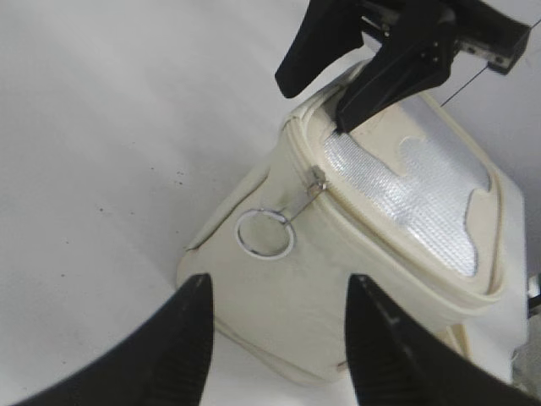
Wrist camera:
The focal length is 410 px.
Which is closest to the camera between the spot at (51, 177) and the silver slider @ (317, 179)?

The silver slider @ (317, 179)

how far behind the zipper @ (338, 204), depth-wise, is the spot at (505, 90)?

0.563 m

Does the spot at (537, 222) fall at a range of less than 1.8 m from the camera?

Yes

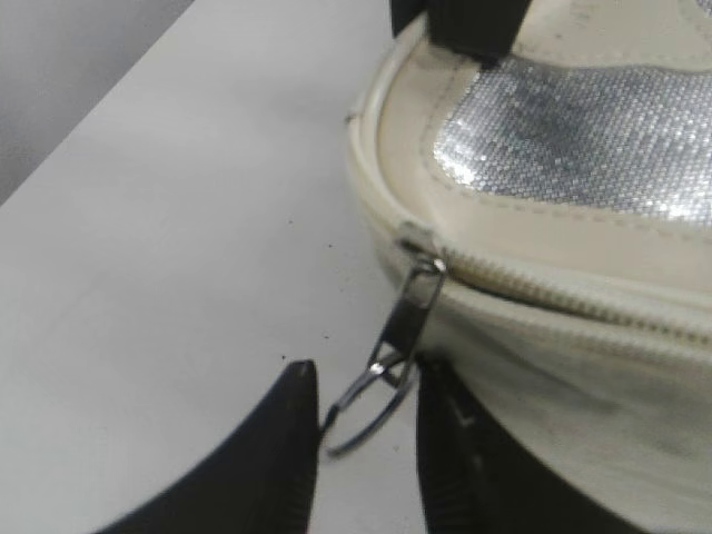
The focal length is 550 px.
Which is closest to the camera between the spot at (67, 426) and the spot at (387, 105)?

The spot at (387, 105)

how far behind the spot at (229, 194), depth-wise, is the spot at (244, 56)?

0.058 m

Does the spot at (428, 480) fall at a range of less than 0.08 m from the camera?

No

